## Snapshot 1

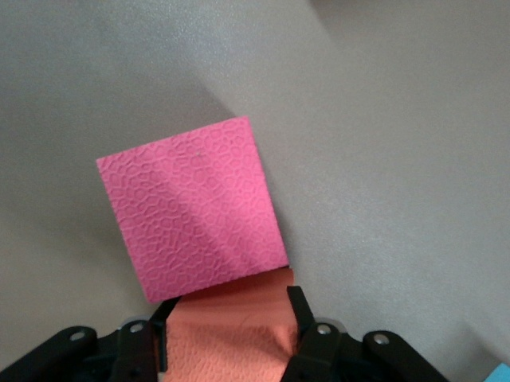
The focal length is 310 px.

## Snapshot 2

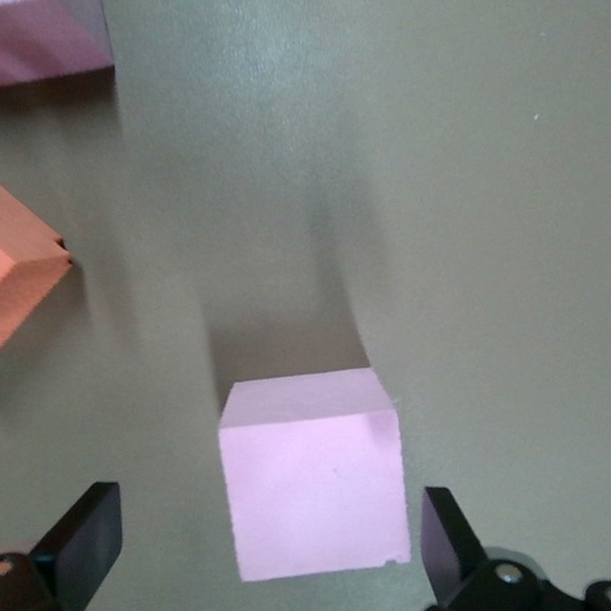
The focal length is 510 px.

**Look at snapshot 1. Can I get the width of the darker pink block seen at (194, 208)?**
around 2.3 in

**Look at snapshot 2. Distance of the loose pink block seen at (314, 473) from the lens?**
around 7.1 in

